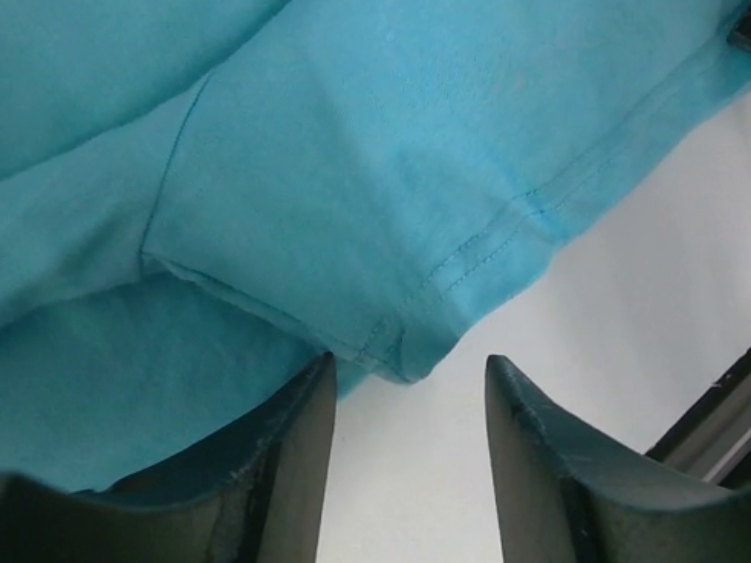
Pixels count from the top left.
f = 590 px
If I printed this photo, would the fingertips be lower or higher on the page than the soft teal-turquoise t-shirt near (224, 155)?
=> Lower
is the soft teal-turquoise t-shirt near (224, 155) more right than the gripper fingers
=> No
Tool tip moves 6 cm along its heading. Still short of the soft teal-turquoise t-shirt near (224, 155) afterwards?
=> No
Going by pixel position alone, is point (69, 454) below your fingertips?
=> Yes
